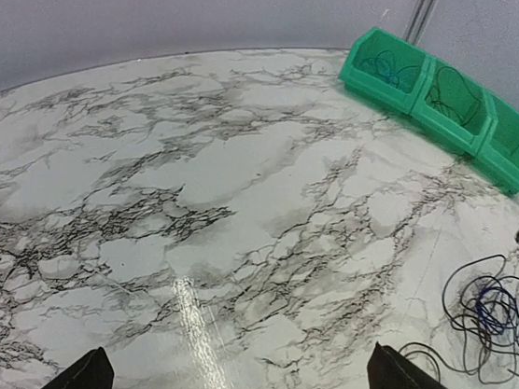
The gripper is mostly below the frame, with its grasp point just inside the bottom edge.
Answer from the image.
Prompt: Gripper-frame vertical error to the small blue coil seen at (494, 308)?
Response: The up/down move of the end effector in its own frame that lines it up with the small blue coil seen at (494, 308) is 12 centimeters down.

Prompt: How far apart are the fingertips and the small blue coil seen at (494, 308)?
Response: The fingertips are 33 centimeters from the small blue coil seen at (494, 308).

